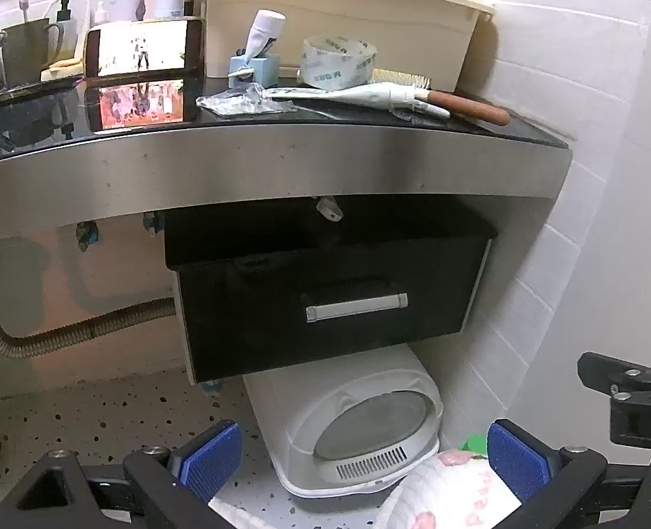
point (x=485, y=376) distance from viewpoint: 68.9 centimeters
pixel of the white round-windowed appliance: (x=355, y=430)
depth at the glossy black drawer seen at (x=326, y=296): 55.0 centimeters
